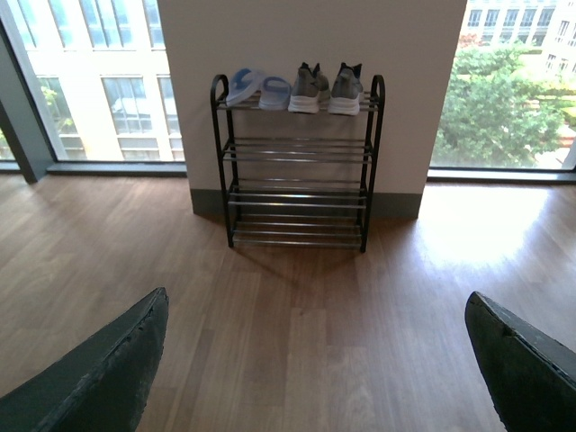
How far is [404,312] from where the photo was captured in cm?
101.8

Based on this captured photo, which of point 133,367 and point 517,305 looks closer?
point 133,367

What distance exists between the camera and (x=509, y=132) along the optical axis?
69.55 inches

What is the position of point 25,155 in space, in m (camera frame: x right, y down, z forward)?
(-1.298, -0.322, 1.755)

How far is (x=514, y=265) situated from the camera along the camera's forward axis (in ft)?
3.917

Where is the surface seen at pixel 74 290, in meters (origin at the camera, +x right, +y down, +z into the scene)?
(-0.656, 0.215, 1.090)

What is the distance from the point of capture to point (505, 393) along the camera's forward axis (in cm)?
8.3

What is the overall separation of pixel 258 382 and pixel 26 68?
186.3 cm

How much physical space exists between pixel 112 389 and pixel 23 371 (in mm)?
1050

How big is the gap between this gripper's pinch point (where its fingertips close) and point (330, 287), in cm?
102.7

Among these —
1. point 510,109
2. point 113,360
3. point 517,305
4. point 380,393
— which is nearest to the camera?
point 113,360

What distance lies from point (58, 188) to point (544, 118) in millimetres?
2342

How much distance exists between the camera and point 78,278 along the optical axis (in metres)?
1.137

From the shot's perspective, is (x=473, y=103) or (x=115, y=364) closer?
(x=115, y=364)

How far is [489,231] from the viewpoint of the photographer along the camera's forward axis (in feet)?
4.472

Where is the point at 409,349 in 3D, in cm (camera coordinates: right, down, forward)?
(31.3, 33.3, 91.7)

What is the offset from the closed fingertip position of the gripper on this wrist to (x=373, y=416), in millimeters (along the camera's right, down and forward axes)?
(178, 406, 677)

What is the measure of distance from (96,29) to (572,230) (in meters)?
2.201

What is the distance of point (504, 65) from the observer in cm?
161.8

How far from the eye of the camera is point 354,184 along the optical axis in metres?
1.454

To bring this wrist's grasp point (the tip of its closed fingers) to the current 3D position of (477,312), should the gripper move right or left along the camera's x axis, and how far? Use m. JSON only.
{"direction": "right", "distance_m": 0.042}

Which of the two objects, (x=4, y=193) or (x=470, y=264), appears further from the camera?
(x=4, y=193)

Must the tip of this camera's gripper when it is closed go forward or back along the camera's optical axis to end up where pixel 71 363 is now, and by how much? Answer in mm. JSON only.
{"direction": "back", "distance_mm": 32}

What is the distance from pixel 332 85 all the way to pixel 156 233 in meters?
0.833

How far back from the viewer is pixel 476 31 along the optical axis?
1.554 metres

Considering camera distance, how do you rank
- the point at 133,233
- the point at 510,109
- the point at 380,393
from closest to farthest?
the point at 380,393, the point at 133,233, the point at 510,109

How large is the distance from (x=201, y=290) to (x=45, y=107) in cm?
147.3
